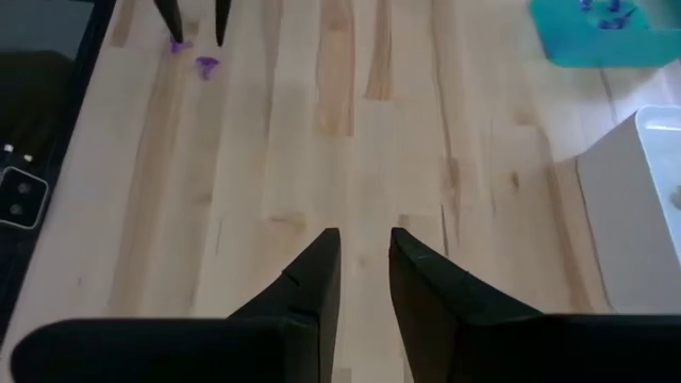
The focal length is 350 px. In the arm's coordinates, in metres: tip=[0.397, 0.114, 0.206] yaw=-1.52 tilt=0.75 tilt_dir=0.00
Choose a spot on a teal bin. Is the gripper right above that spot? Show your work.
Teal bin: pixel (599, 33)
Where the gripper would land: (339, 302)
Offset right in the picture ~ 0.273 m
Offset up in the picture ~ 0.268 m
Picture right, in the arm's axes = (cos(yaw), sin(yaw)) = (cos(-1.52), sin(-1.52)) = (0.051, -0.999)
Picture up, in the arm's axes = (-sin(yaw), cos(yaw)) = (0.999, 0.051)
Move = offset right * picture right + offset up * picture up = 0.273 * (0.051, -0.999) + 0.268 * (0.999, 0.051) = (0.282, -0.259) m
Target = tip + move = (0.397, 0.114) + (0.282, -0.259) = (0.679, -0.145) m
Distance to move = sqrt(0.282**2 + (-0.259)**2) = 0.383 m
Lined up (within 0.02 m)? 0.383 >= 0.02, so no
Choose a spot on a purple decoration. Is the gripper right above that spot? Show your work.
Purple decoration: pixel (206, 63)
Where the gripper would land: (339, 302)
Offset right in the picture ~ -0.145 m
Offset up in the picture ~ 0.244 m
Picture right, in the arm's axes = (cos(yaw), sin(yaw)) = (cos(-1.52), sin(-1.52)) = (0.051, -0.999)
Picture up, in the arm's axes = (-sin(yaw), cos(yaw)) = (0.999, 0.051)
Move = offset right * picture right + offset up * picture up = -0.145 * (0.051, -0.999) + 0.244 * (0.999, 0.051) = (0.236, 0.157) m
Target = tip + move = (0.397, 0.114) + (0.236, 0.157) = (0.633, 0.271) m
Distance to move = sqrt(0.236**2 + 0.157**2) = 0.283 m
Lined up (within 0.02 m)? 0.283 >= 0.02, so no
